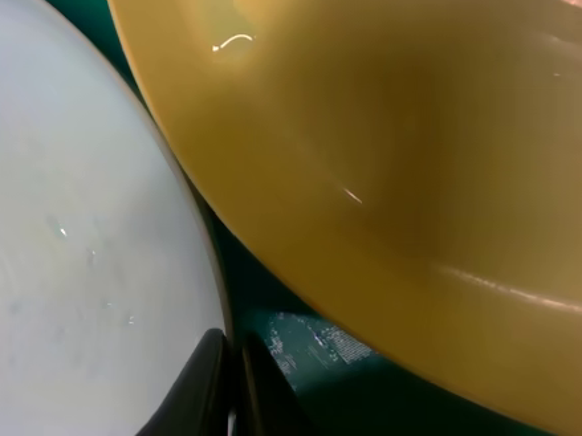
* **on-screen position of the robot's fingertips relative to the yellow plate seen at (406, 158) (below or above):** Below.
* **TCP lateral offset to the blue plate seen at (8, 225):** 0.067 meters to the left.
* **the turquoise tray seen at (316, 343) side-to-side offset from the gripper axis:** 0.021 meters to the right.
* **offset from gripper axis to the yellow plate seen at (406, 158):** 0.036 meters to the right, 0.042 meters up.
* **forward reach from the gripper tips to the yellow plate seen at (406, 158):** 0.011 meters.
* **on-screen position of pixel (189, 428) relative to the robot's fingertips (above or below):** Below.
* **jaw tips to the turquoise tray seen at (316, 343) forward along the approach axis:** 0.011 meters.
